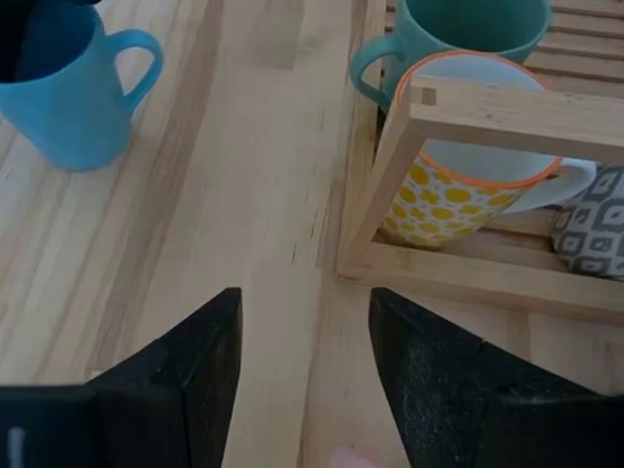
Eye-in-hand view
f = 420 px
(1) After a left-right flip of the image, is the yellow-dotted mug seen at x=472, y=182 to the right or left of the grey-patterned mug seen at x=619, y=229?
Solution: right
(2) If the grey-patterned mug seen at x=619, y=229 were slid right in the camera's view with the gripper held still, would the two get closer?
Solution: no
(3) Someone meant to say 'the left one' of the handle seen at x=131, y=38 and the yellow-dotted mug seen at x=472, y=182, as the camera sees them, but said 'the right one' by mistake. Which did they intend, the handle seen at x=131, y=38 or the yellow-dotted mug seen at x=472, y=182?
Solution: the handle
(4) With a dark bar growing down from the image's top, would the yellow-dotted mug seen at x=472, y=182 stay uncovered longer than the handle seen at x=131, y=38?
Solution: yes
